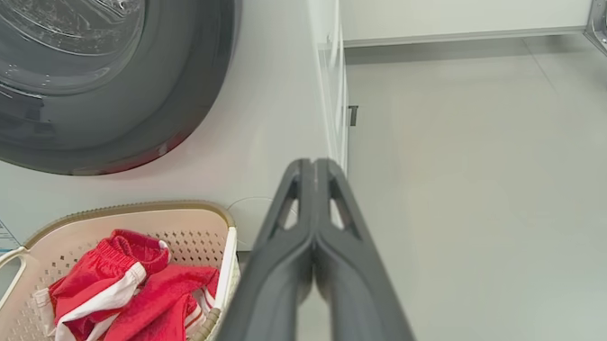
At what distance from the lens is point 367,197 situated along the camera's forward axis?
0.688 m

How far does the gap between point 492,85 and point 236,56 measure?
0.663 metres

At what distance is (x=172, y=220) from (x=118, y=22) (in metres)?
0.236

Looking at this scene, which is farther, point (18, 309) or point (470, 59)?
point (470, 59)

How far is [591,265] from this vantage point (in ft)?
1.797

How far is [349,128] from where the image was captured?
0.835 meters

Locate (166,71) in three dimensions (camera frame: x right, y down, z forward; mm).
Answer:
(-123, -88, 386)

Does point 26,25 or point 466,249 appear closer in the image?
point 26,25

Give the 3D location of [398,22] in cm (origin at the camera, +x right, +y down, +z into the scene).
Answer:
(20.2, -31.7, 93.2)

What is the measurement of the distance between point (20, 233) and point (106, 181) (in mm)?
194

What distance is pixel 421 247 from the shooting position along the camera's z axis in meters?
0.599

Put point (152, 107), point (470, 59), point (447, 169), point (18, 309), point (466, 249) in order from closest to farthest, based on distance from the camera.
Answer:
point (152, 107)
point (18, 309)
point (466, 249)
point (447, 169)
point (470, 59)

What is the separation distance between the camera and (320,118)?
446mm

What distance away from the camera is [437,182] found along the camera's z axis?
694 millimetres

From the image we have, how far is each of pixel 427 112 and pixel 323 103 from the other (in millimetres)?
462

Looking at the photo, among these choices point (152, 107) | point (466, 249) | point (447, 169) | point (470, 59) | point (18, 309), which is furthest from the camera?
point (470, 59)

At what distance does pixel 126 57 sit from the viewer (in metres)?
0.408

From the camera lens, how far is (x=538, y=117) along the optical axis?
31.27 inches

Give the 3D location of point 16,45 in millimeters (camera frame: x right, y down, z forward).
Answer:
(-317, -138, 468)

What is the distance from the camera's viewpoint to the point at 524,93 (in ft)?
2.801

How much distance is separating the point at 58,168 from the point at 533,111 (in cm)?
76.8

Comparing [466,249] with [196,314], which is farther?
[466,249]

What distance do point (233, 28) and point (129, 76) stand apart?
11.9 cm
